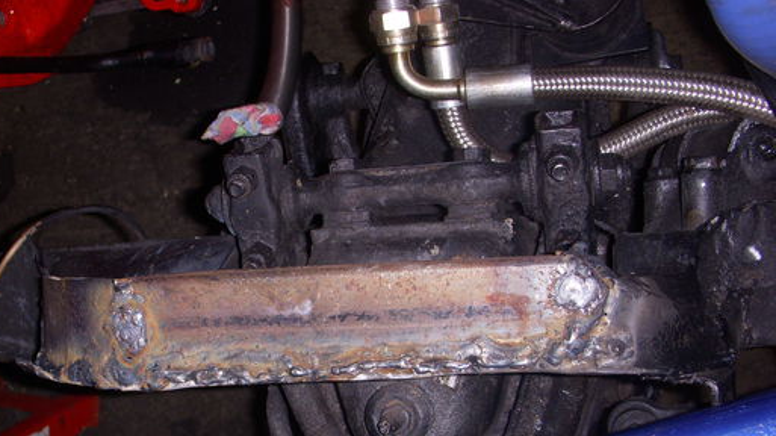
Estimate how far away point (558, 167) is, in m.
0.80
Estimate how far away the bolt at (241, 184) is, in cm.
84.0
